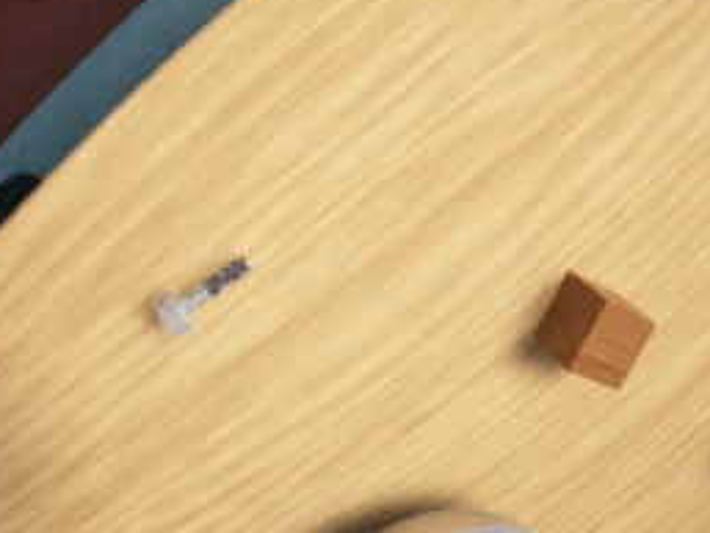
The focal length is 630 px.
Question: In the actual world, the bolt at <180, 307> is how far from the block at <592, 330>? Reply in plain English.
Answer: 178 mm

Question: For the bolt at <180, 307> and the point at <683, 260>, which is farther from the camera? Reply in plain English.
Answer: The point at <683, 260>.

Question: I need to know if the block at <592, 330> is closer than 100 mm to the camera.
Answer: no

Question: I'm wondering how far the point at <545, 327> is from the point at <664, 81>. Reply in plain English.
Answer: Around 133 mm.

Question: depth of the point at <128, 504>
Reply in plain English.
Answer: The camera is 294 mm from the point at <128, 504>.

